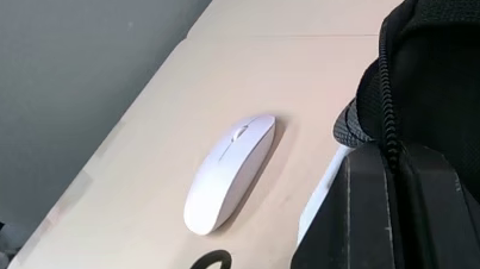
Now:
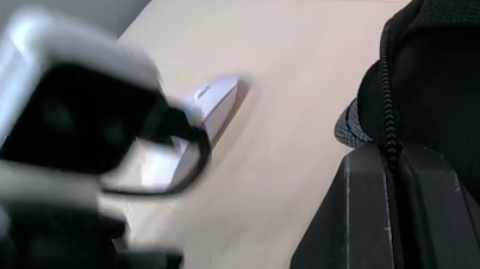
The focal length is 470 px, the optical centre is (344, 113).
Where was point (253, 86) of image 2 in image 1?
[290, 124]
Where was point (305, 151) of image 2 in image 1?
hidden
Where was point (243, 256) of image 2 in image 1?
out of view
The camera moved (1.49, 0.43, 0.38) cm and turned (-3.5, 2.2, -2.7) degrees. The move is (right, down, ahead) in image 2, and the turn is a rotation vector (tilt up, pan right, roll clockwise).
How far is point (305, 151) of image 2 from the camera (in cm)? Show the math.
Match in image 1: hidden, so can't triangulate
Depth by eye ≈ 28.6 cm
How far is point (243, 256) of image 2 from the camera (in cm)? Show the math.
Match in image 1: out of view, so can't triangulate
Depth by eye ≈ 26.5 cm
